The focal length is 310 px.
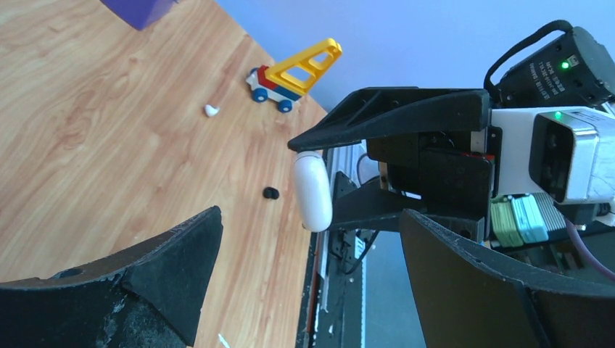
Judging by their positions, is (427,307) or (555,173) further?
(555,173)

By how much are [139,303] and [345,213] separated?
0.558ft

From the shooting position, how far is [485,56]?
0.69 meters

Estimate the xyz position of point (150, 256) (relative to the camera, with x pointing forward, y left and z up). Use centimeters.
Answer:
(8.6, 4.5, -2.2)

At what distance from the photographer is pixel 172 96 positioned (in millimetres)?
440

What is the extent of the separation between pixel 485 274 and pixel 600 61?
22.0 centimetres

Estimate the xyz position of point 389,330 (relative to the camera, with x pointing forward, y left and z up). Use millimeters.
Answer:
(623, -152, -308)

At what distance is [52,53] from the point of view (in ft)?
1.11

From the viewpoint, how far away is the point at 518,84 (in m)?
0.23

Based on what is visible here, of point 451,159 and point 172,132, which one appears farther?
point 172,132

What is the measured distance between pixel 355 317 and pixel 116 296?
551 mm

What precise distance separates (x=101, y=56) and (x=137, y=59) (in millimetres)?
44

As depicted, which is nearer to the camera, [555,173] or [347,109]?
[555,173]

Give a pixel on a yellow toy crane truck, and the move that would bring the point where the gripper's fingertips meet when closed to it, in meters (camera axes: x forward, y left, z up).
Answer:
(294, 73), offset (0.421, 0.032, 0.206)

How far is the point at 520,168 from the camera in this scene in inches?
7.65

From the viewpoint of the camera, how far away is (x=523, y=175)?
195 mm

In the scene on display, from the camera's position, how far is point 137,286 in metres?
0.08

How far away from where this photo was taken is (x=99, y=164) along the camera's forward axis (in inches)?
13.14
